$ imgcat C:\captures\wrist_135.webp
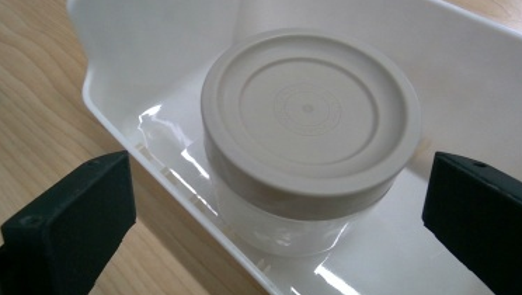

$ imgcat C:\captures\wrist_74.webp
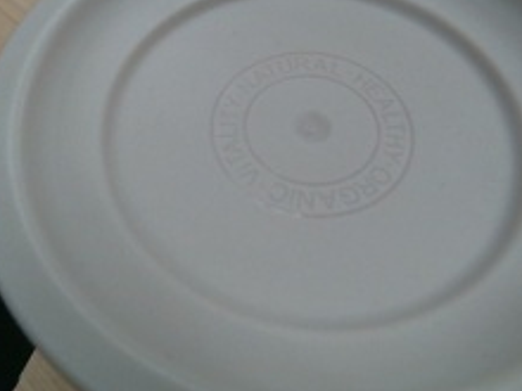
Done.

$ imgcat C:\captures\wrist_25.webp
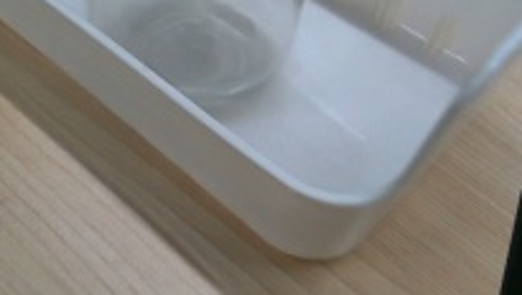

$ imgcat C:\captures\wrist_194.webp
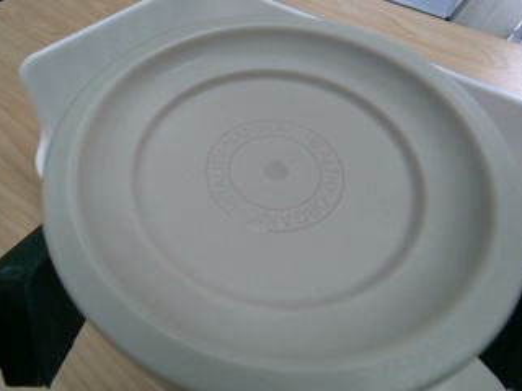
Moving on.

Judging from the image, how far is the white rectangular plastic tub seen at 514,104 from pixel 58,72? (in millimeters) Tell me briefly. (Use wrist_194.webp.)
That's roughly 203 mm.
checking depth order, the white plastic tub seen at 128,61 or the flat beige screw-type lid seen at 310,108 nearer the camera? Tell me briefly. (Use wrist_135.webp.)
The flat beige screw-type lid sits closer.
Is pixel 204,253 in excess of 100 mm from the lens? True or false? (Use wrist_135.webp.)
True.
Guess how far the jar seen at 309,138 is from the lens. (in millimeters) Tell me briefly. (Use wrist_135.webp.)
Close to 107 mm.
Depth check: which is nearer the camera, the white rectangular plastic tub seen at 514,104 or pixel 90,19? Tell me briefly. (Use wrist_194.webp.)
Should be the white rectangular plastic tub seen at 514,104.
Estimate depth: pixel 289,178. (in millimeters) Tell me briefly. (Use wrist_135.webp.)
It's about 92 mm away.
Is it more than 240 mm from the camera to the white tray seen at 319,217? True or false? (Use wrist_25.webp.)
False.
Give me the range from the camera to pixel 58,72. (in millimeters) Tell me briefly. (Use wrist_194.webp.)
The depth is 162 mm.
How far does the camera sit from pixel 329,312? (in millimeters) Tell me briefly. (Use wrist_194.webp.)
It's 64 mm away.
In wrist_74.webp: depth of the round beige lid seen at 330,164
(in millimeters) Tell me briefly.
Estimated at 77 mm.
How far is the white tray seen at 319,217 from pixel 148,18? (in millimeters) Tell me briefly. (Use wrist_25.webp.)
~82 mm
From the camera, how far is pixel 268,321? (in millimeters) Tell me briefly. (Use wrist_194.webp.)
Somewhere near 61 mm.
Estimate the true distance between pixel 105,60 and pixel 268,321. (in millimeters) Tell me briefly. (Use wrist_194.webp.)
They're about 174 mm apart.
